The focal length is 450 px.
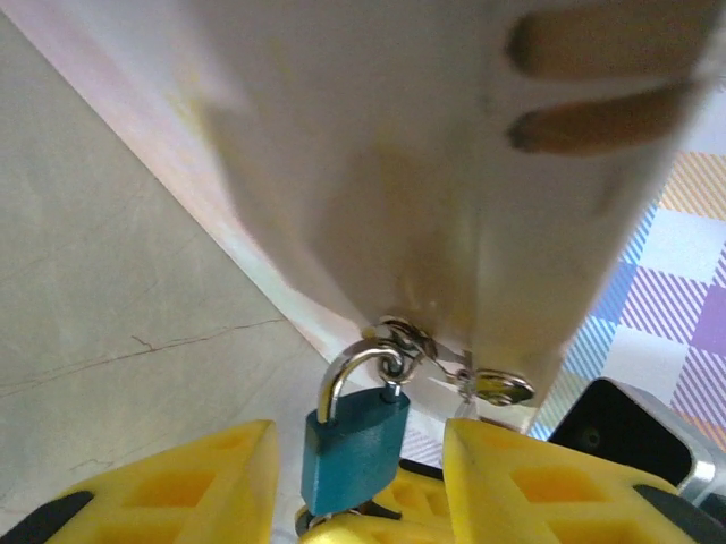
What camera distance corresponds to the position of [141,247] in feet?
0.318

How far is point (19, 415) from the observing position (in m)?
0.084

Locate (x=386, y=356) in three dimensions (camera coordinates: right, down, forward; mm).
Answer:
(7, 18, 99)

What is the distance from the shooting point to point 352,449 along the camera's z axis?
9.7cm

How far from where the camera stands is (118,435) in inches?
4.22

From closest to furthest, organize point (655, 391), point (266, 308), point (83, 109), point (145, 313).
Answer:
point (83, 109) < point (145, 313) < point (266, 308) < point (655, 391)

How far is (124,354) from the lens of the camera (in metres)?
0.102

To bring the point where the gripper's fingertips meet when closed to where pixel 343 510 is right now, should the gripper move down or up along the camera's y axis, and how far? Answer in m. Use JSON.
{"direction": "down", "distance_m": 0.021}

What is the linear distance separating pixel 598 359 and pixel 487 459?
2.162 ft

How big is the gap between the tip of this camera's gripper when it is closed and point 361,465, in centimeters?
1.1

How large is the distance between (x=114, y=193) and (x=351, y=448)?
7.2cm

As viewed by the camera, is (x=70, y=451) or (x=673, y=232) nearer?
(x=70, y=451)

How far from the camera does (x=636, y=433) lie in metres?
0.141

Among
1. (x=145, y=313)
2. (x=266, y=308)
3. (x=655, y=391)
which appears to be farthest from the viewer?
(x=655, y=391)

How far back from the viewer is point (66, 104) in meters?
0.075

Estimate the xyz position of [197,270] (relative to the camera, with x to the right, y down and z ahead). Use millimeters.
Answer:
(-41, -1, 114)

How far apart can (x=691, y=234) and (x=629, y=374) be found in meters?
0.213

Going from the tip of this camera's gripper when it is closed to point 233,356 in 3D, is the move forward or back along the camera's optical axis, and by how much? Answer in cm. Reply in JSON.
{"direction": "forward", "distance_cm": 4.5}

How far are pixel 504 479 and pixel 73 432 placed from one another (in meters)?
0.089

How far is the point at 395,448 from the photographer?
107 mm

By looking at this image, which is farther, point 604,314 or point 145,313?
point 604,314

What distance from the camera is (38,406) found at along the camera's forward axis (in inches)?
3.43

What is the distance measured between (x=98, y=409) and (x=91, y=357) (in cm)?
1.4

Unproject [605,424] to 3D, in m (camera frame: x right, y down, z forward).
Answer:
(0.084, 0.051, 0.150)

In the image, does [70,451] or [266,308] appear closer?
[70,451]

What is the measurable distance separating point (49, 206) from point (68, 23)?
0.030 meters

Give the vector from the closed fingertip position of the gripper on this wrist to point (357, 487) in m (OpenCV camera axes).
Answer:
(0.000, 0.015, 0.011)
